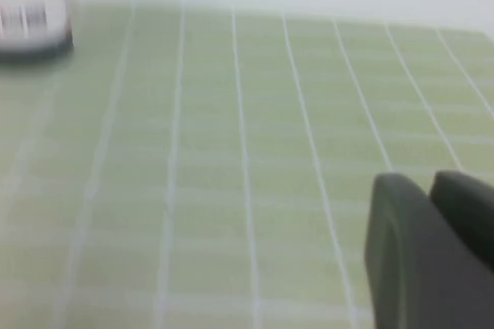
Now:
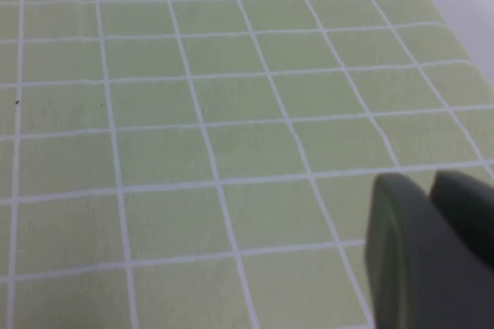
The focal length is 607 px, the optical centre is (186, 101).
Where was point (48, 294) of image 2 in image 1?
out of view
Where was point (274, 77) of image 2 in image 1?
hidden
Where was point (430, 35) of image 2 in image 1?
out of view
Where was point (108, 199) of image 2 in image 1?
[243, 295]
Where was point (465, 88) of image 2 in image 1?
out of view
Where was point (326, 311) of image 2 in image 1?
out of view
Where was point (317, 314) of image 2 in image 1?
out of view
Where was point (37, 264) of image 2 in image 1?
out of view
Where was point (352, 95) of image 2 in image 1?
hidden
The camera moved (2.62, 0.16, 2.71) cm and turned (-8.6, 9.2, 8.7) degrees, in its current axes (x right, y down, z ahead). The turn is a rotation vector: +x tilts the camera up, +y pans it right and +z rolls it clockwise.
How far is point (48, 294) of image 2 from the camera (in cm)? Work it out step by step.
Same point in image 1: out of view, so can't triangulate
Depth ≈ 25.0 cm
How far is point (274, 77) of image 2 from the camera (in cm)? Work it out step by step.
Same point in image 1: hidden, so can't triangulate
Depth ≈ 36.7 cm
